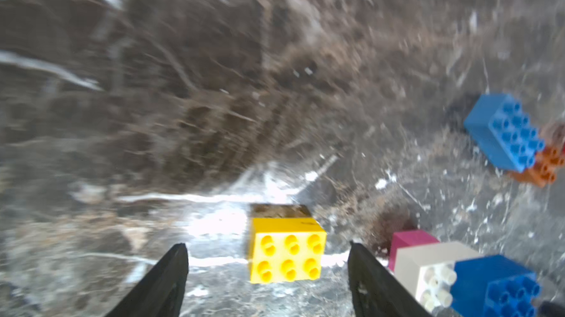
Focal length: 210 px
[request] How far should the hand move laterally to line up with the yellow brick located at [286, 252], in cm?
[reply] 1.3 cm right or so.
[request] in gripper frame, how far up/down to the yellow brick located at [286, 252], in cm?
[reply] Move 3.6 cm down.
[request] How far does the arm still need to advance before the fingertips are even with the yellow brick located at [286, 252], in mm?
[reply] Something like 27 mm.
